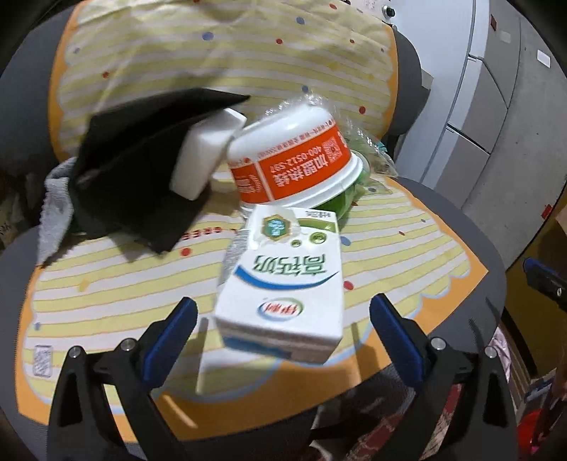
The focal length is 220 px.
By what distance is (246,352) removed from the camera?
0.397 feet

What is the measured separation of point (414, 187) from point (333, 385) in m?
0.412

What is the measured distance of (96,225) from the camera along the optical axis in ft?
0.537

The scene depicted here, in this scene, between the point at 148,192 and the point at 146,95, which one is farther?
the point at 146,95

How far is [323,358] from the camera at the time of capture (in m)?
0.112

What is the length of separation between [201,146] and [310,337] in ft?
0.526

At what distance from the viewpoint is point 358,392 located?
112 millimetres

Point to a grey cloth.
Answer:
(53,209)

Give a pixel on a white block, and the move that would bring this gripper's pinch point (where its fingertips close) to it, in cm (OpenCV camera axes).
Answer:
(201, 156), offset (-6.8, -10.4, 3.5)

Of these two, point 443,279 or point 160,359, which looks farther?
point 443,279

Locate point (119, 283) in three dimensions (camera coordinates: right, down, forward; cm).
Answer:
(-13.8, 3.8, 14.4)

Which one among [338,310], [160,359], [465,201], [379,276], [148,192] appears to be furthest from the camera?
[465,201]

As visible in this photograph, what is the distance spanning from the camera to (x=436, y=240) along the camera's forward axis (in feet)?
0.864

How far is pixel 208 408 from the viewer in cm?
9.2

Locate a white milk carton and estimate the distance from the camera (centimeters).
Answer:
[283, 279], 12.2 centimeters

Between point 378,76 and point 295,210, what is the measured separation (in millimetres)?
344

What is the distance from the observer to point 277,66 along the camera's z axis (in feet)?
0.763

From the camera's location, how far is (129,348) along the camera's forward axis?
0.198 ft

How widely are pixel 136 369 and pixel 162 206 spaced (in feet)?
0.539

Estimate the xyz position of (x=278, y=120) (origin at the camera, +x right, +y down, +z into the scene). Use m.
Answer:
(-0.004, -0.101, 0.167)
